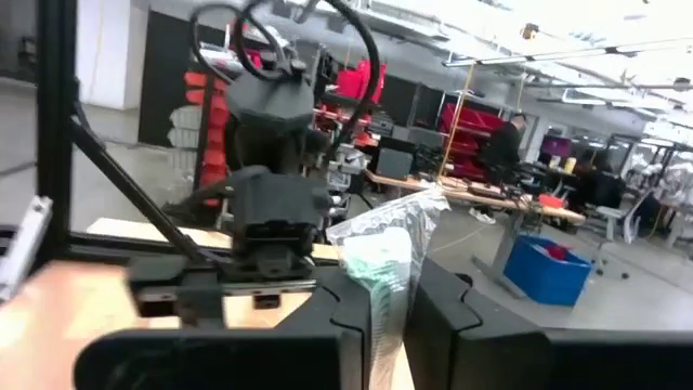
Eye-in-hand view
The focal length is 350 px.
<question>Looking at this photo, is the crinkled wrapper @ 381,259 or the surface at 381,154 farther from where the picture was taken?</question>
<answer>the surface at 381,154</answer>
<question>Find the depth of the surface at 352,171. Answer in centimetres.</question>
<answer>224.0 cm</answer>
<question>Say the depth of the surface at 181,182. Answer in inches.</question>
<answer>102.9 in</answer>
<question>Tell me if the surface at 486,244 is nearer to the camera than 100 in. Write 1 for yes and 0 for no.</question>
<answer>0</answer>
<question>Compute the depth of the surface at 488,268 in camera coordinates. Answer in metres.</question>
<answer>3.149 m</answer>
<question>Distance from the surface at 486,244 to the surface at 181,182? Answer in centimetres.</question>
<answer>305.8 cm</answer>
